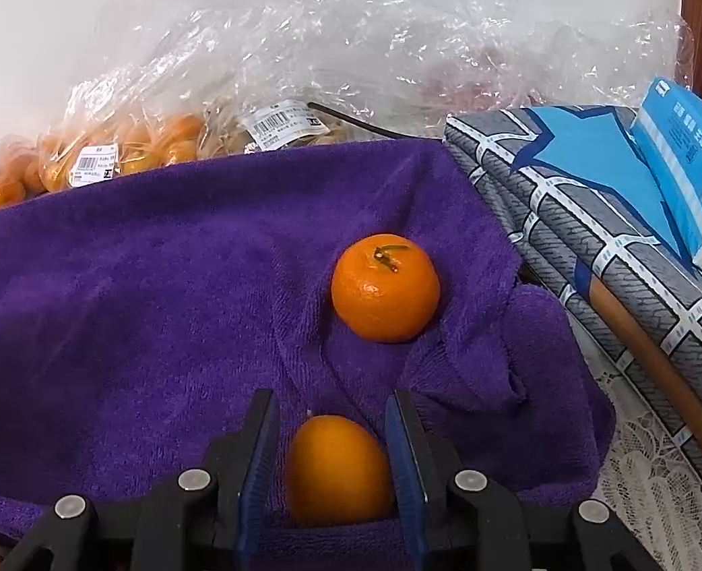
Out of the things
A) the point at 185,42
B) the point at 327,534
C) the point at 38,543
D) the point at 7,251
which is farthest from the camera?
the point at 185,42

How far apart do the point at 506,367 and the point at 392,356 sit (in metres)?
0.05

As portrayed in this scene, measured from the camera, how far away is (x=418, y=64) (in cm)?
30.2

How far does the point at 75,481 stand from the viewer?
12.3 centimetres

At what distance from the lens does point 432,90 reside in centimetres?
28.9

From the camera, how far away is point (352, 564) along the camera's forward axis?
8.7cm

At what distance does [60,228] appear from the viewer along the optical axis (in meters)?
0.23

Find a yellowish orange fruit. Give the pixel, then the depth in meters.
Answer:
[338,470], 0.104 meters

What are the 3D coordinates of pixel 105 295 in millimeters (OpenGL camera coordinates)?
(-132, -5, -195)

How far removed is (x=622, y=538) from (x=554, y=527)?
15 millimetres

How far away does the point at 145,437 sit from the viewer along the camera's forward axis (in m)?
0.14

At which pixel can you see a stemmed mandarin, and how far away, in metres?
[385, 288], 0.148 metres

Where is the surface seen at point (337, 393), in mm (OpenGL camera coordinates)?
(-5, -39, -147)

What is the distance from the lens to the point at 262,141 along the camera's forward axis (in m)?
0.26

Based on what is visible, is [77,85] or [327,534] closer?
[327,534]

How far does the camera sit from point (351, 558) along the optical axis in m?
0.09

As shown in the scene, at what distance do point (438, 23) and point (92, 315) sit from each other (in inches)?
13.29

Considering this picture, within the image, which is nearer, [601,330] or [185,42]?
[601,330]
